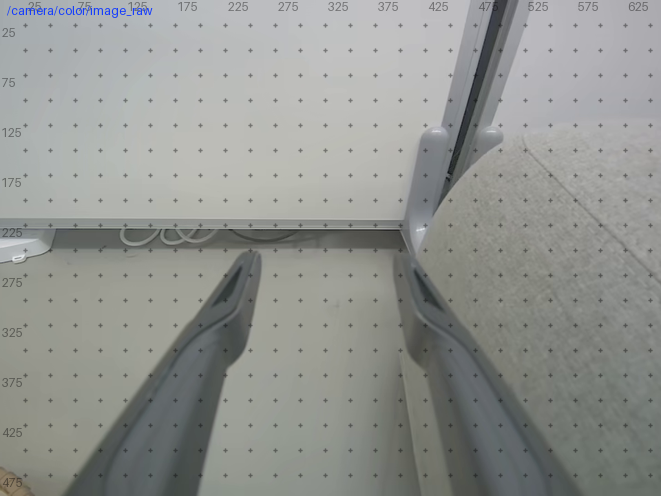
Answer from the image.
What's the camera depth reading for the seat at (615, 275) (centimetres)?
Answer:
12.4 cm
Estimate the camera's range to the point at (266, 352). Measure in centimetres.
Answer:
46.0 cm
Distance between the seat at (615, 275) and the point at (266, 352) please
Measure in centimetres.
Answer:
41.0 cm
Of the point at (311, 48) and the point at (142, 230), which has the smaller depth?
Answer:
the point at (311, 48)
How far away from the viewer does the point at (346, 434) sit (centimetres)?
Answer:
38.4 cm
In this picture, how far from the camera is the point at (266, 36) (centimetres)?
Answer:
39.0 cm
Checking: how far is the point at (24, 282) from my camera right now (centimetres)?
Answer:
53.3 cm
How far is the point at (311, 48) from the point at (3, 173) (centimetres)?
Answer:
48.5 cm
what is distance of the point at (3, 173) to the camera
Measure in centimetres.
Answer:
47.9 cm
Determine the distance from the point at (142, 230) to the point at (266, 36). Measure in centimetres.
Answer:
43.3 cm
